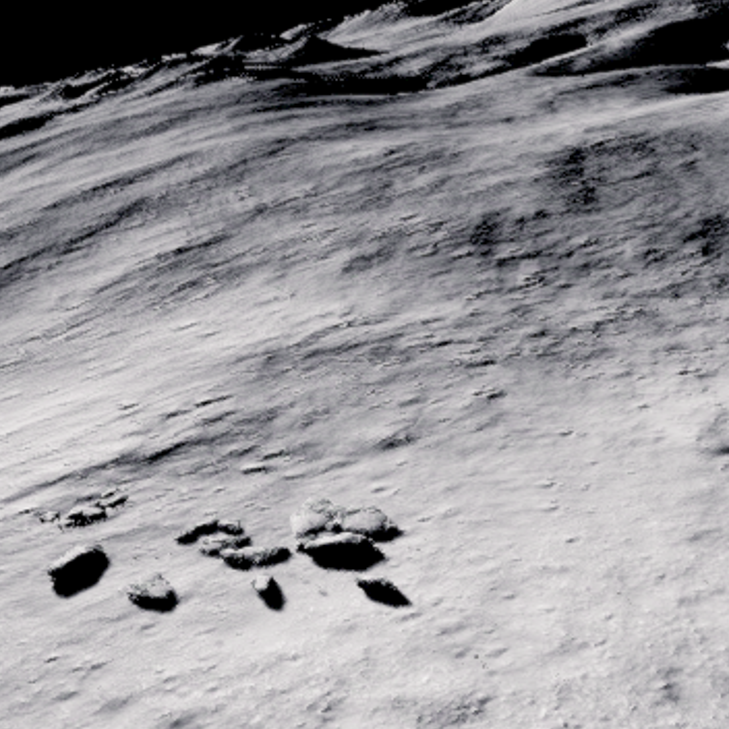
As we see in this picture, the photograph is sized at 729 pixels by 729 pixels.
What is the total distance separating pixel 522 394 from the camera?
72.3 feet

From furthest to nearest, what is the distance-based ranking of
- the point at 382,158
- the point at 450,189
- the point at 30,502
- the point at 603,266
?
1. the point at 382,158
2. the point at 450,189
3. the point at 603,266
4. the point at 30,502

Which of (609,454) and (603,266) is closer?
(609,454)

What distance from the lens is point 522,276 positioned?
116 ft

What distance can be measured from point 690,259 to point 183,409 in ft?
86.3

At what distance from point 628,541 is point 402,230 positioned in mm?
33867

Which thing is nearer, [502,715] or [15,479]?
[502,715]

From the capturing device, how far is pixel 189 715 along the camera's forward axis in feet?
31.2

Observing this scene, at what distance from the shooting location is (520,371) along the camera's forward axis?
78.3 feet

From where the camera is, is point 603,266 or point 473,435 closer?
point 473,435

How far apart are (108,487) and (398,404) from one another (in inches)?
373

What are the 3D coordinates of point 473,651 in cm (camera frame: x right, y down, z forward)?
(157, 436, 1068)

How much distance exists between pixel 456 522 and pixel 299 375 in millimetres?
11429

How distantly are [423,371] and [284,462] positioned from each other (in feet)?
24.6

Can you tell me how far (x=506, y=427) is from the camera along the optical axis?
782 inches

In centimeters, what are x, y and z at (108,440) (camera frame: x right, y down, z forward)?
(-889, 261, 2191)

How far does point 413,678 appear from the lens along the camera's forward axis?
1012 cm

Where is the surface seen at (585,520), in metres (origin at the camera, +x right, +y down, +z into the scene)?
(4.41, 3.20, 14.74)

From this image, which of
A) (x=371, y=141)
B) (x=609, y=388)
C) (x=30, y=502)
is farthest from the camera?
(x=371, y=141)

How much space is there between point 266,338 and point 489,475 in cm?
1548

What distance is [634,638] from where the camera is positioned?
428 inches

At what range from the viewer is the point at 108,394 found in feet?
87.1

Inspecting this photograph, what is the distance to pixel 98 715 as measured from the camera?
31.4 feet
